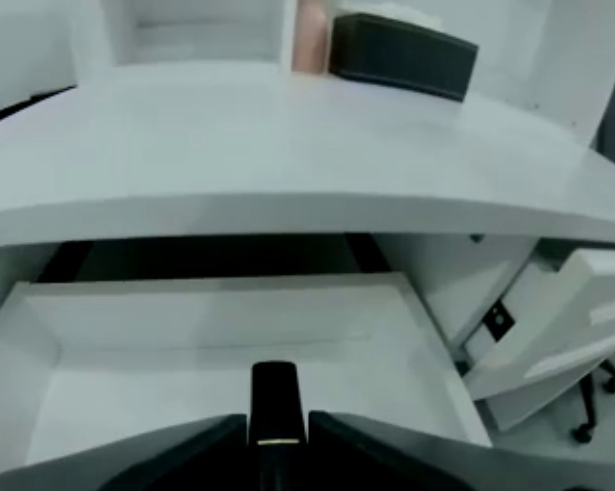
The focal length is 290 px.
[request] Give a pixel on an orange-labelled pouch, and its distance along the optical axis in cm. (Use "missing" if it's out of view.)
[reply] missing
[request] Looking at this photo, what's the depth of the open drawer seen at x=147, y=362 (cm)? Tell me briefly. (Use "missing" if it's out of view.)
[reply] Approximately 23.0 cm.
